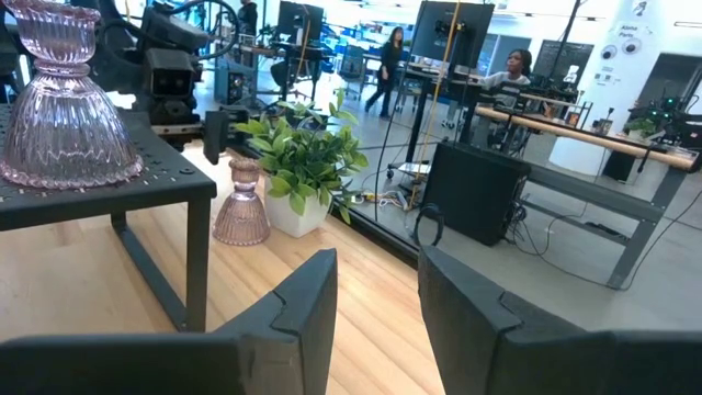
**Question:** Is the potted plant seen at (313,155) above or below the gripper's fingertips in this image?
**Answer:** above

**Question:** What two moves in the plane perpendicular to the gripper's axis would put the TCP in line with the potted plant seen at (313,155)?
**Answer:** left: 0.052 m, down: 0.040 m

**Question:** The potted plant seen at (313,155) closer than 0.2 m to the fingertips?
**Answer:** no

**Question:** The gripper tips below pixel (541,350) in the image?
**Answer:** no

